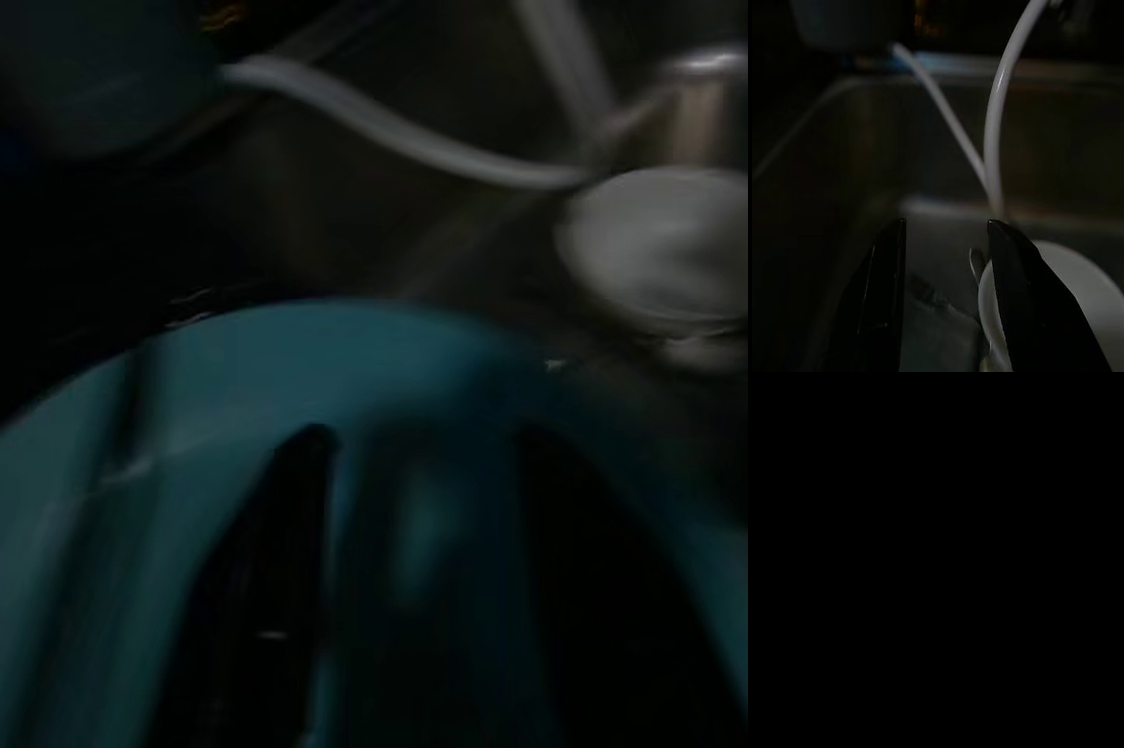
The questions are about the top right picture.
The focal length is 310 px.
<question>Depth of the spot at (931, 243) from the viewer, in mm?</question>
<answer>396 millimetres</answer>
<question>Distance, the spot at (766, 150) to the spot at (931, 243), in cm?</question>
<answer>23.4 centimetres</answer>
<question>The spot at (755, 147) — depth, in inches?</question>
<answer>8.3 inches</answer>
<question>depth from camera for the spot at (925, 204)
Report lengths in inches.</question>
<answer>16.2 inches</answer>
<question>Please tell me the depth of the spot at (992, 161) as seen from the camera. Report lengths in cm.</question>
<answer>21.8 centimetres</answer>
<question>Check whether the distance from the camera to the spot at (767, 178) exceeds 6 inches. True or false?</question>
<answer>true</answer>
